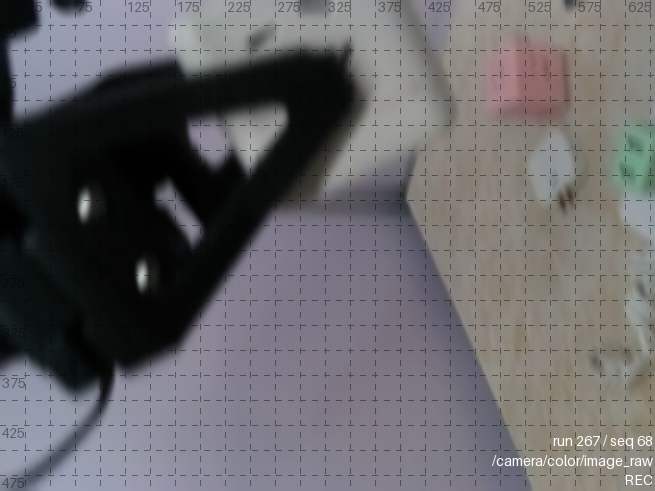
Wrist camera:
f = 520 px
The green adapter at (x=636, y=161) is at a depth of eleven inches.
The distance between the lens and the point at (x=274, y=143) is five inches.
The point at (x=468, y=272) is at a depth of twenty-six inches.
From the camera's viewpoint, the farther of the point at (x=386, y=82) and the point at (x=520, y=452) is the point at (x=520, y=452).
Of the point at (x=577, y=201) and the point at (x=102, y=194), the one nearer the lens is the point at (x=102, y=194).
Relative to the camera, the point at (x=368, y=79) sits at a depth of five inches.
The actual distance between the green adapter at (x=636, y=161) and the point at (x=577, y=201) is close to seven inches.
